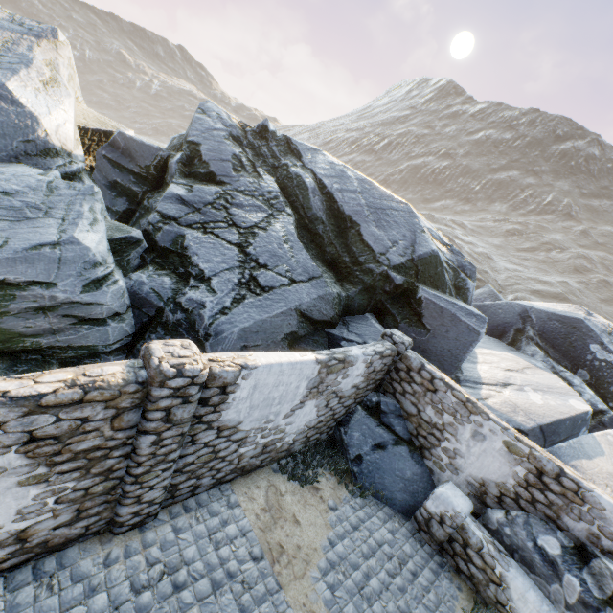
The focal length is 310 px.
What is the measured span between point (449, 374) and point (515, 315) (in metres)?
7.13

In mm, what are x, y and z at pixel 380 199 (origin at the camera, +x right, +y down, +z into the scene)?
(2988, -4298, 12336)

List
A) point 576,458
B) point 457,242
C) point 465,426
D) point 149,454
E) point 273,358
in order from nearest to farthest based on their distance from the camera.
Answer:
1. point 149,454
2. point 273,358
3. point 465,426
4. point 576,458
5. point 457,242

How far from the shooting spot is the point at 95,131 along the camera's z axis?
42.2ft

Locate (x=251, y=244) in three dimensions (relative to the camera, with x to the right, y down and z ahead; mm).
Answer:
(-1623, -1820, 9031)

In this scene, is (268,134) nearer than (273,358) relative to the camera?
No

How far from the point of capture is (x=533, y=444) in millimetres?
6453

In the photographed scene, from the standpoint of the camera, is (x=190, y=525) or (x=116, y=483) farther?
(x=190, y=525)

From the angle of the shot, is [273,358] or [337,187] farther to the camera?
[337,187]

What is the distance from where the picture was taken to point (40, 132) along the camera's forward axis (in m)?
9.07

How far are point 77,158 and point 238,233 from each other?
6568 mm

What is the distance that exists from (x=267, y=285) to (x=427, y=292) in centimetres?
525

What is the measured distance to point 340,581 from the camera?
543 cm

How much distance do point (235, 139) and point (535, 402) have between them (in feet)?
46.6

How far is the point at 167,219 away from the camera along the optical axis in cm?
900

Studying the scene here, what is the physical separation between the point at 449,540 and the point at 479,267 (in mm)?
30851

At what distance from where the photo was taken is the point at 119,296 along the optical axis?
23.3 ft

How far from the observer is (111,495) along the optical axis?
439 cm

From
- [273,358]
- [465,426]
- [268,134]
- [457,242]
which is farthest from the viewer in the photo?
[457,242]

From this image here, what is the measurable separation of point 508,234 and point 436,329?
2097 inches

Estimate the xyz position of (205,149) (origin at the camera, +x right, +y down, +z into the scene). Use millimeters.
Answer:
(-3771, -5844, 11438)

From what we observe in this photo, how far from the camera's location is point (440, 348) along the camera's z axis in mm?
9945

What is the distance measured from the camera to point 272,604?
4.77 m
